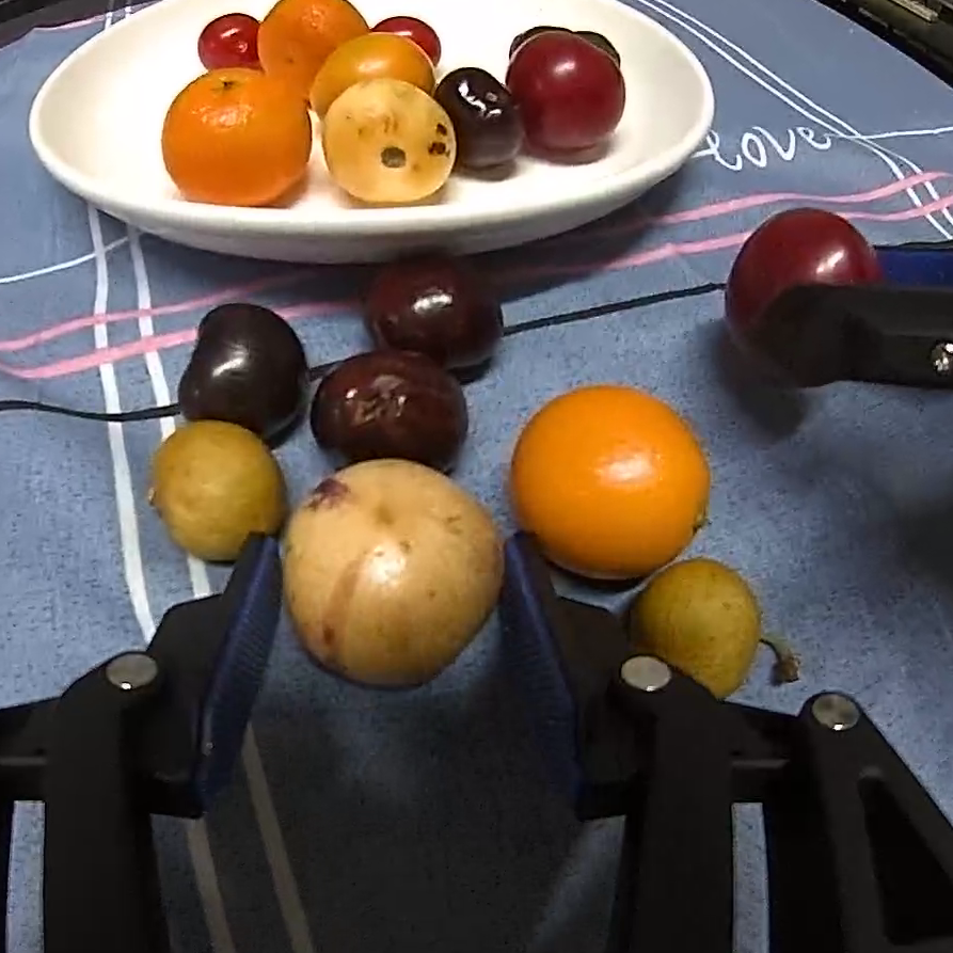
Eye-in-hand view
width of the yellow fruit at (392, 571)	0.04 metres
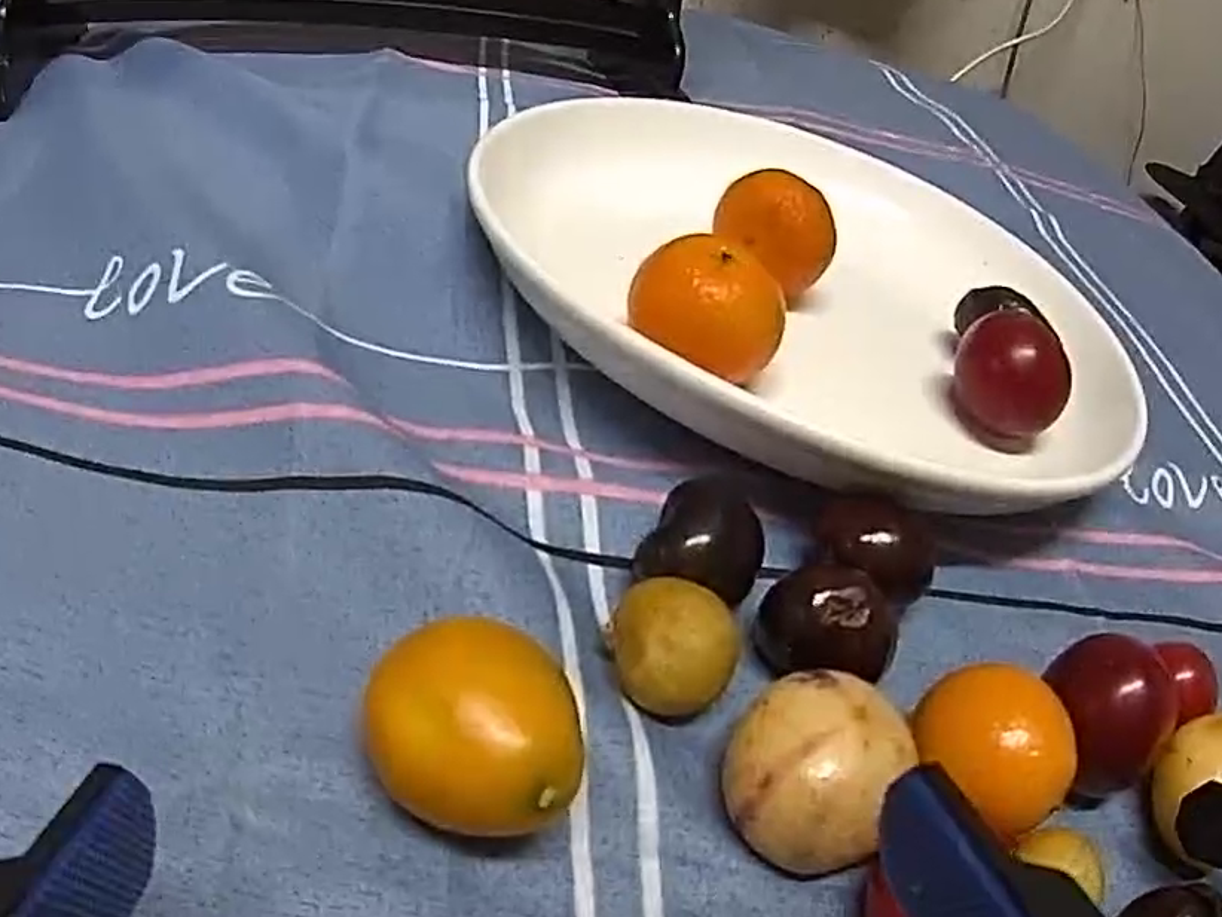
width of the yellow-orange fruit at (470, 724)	0.04 metres
